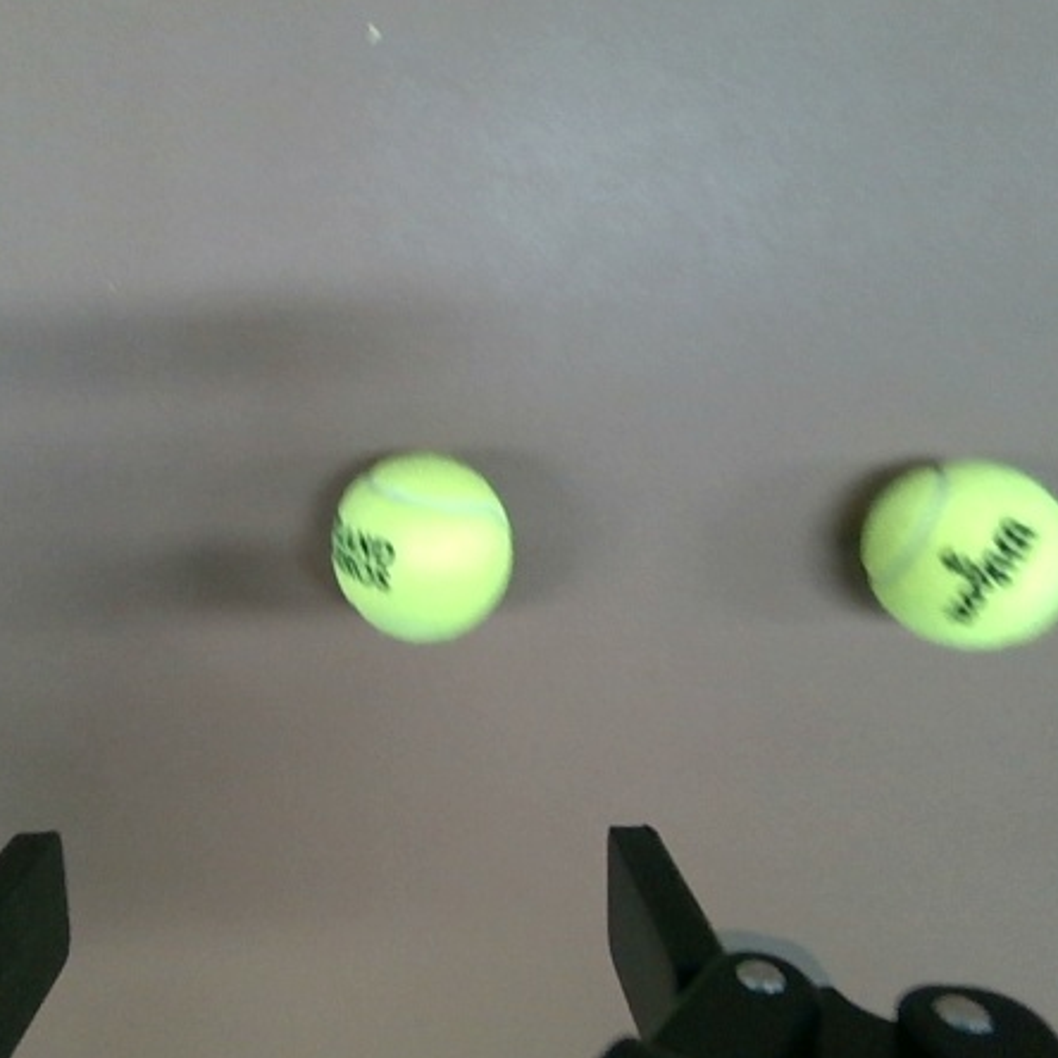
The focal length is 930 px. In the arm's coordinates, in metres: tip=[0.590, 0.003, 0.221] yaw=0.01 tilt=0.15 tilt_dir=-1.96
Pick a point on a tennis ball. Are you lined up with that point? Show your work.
Tennis ball: at (422, 525)
Going straight down, the gripper lands at: (389, 566)
Gap right in the picture ≈ 0.011 m
Gap up in the picture ≈ 0.015 m
Picture right, in the arm's axes = (cos(yaw), sin(yaw)) = (cos(0.01), sin(0.01)) = (1.000, 0.010)
Picture up, in the arm's axes = (-sin(yaw), cos(yaw)) = (-0.010, 1.000)
Move = gap right × picture right + gap up × picture up = 0.011 × (1.000, 0.010) + 0.015 × (-0.010, 1.000) = (0.011, 0.015) m
Goal = tip + move = (0.590, 0.003) + (0.011, 0.015) = (0.601, 0.018) m
Distance to move = √(0.011² + 0.015²) = 0.019 m
Lined up (within 0.02 m)? 0.019 < 0.02, so yes
